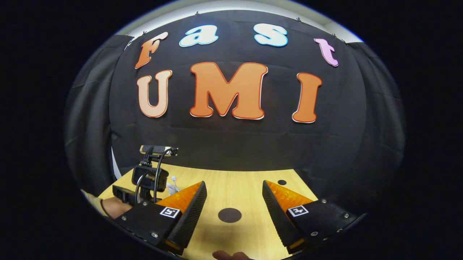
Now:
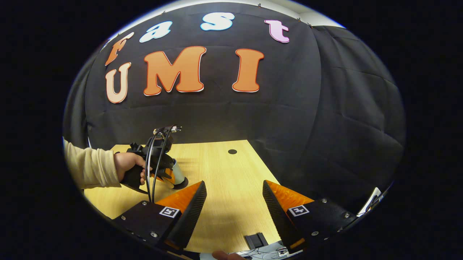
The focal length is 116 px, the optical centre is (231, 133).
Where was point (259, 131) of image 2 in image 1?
[309, 161]
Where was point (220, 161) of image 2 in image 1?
hidden
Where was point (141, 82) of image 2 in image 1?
[186, 98]
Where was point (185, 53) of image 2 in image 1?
[244, 70]
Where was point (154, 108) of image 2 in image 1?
[202, 131]
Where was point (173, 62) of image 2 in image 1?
[229, 80]
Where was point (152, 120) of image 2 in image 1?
[196, 143]
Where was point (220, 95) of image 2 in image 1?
[279, 125]
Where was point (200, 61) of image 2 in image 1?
[262, 83]
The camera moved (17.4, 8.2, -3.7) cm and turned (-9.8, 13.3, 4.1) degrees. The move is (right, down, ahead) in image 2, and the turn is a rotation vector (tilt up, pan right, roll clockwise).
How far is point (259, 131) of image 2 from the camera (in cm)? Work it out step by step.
In image 1: (309, 161)
Lens distortion: too large to triangulate
Estimated depth ≈ 81.0 cm
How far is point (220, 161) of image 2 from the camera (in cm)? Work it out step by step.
In image 1: hidden, so can't triangulate
Estimated depth ≈ 59.4 cm
